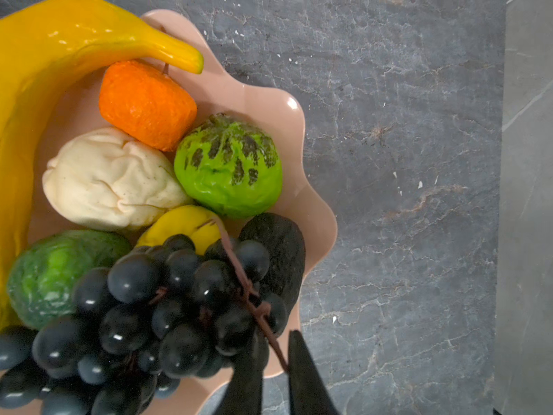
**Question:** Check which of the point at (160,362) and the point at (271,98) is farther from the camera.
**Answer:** point at (271,98)

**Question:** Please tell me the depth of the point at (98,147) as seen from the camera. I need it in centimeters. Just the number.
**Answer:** 13.3

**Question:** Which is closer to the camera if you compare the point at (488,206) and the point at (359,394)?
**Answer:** point at (359,394)

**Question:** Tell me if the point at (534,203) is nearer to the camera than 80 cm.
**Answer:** yep

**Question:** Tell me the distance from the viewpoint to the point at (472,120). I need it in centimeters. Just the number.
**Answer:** 37.1

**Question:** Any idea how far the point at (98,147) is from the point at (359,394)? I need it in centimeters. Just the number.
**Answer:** 33.9

